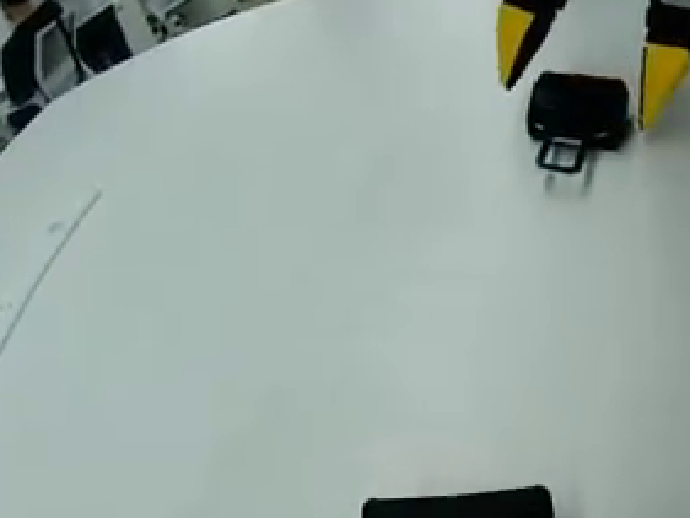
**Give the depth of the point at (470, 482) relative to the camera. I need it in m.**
~0.151 m.

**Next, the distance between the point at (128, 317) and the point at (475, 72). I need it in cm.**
~26.5 cm.

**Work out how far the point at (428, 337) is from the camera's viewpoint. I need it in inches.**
~7.7 in.

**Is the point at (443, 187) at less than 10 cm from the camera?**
Nope.

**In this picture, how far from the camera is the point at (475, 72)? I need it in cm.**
~34.1 cm.

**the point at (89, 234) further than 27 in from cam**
Nope.

